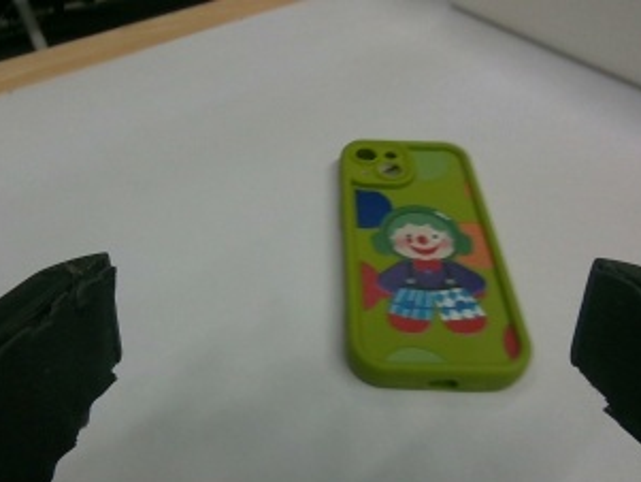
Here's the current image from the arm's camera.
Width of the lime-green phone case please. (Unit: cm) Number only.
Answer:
7.4
